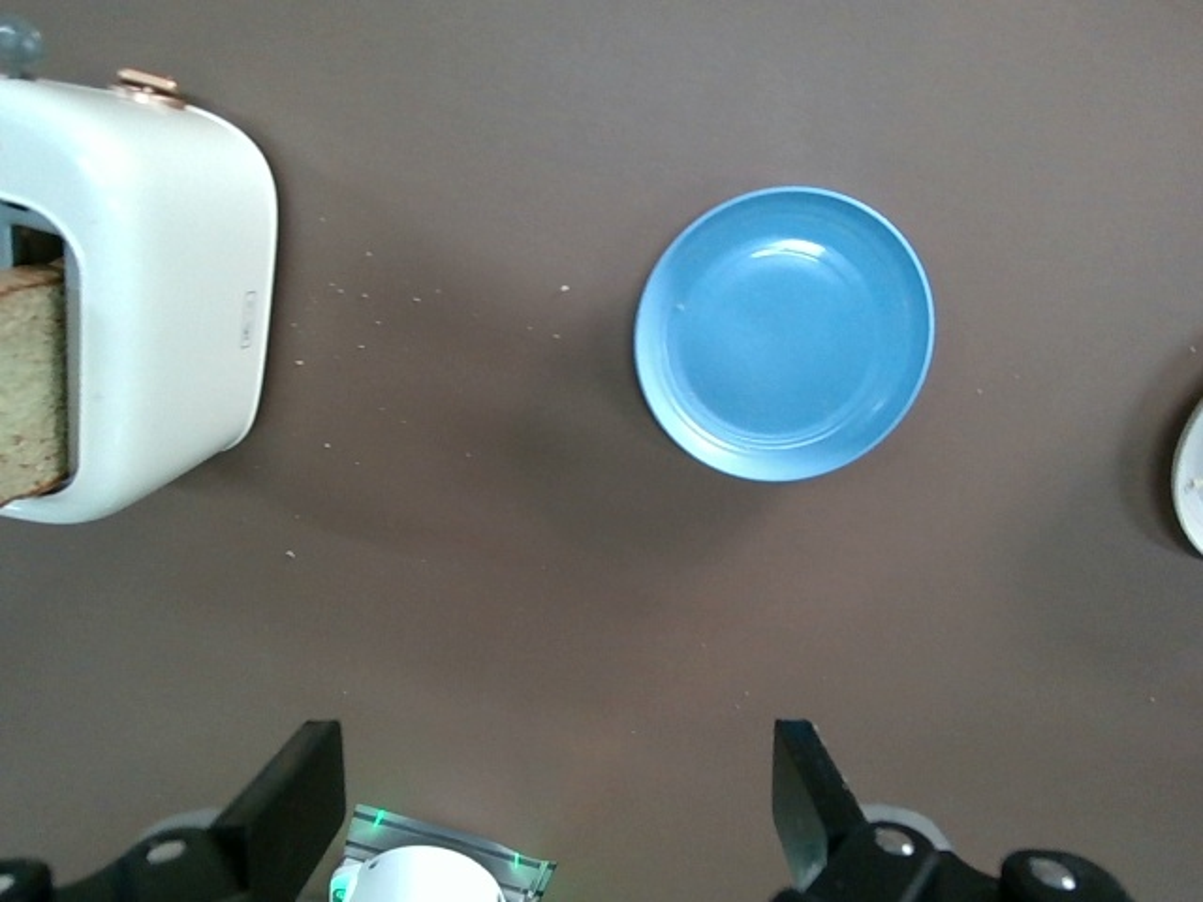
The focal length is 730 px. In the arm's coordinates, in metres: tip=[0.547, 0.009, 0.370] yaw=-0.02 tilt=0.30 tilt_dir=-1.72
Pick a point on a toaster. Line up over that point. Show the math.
Toaster: pixel (158, 282)
Going straight down, the gripper lands at: (612, 345)
Error right in the image ≈ -0.226 m
Error up in the image ≈ 0.068 m
Image right, in the arm's axes = (cos(yaw), sin(yaw)) = (cos(-0.02), sin(-0.02)) = (1.000, -0.020)
Image up, in the arm's axes = (-sin(yaw), cos(yaw)) = (0.020, 1.000)
Move = error right · image right + error up · image up = -0.226 · (1.000, -0.020) + 0.068 · (0.020, 1.000) = (-0.225, 0.073) m
Target = tip + move = (0.547, 0.009) + (-0.225, 0.073) = (0.322, 0.082) m
Length of the move = √((-0.225)² + 0.073²) = 0.237 m
Lined up before moving (within 0.02 m)? 0.237 ≥ 0.02, so no
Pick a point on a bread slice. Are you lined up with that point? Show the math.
Bread slice: pixel (29, 378)
Going straight down, the gripper lands at: (612, 345)
Error right in the image ≈ -0.278 m
Error up in the image ≈ 0.029 m (as if seen from straight overhead; perspective puts the point's pixel below the landing spot)
Image right, in the arm's axes = (cos(yaw), sin(yaw)) = (cos(-0.02), sin(-0.02)) = (1.000, -0.020)
Image up, in the arm's axes = (-sin(yaw), cos(yaw)) = (0.020, 1.000)
Move = error right · image right + error up · image up = -0.278 · (1.000, -0.020) + 0.029 · (0.020, 1.000) = (-0.277, 0.035) m
Target = tip + move = (0.547, 0.009) + (-0.277, 0.035) = (0.270, 0.044) m
Length of the move = √((-0.277)² + 0.035²) = 0.279 m
Lined up (within 0.02 m)? 0.279 ≥ 0.02, so no
